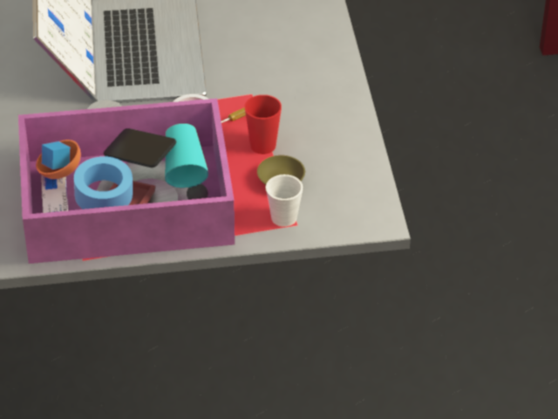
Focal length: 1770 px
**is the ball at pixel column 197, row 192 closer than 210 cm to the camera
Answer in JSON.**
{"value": false}

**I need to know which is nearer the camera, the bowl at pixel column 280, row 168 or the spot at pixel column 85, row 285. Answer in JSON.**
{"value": "bowl at pixel column 280, row 168"}

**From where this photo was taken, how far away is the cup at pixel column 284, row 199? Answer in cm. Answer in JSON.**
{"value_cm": 342}

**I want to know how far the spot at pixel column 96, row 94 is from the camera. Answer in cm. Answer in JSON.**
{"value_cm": 375}

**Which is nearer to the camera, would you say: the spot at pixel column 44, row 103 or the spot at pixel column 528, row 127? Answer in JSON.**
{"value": "spot at pixel column 44, row 103"}

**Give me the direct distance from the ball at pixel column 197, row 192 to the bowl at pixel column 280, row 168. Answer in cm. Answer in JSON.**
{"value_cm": 21}

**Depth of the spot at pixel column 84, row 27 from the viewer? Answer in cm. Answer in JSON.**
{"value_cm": 386}

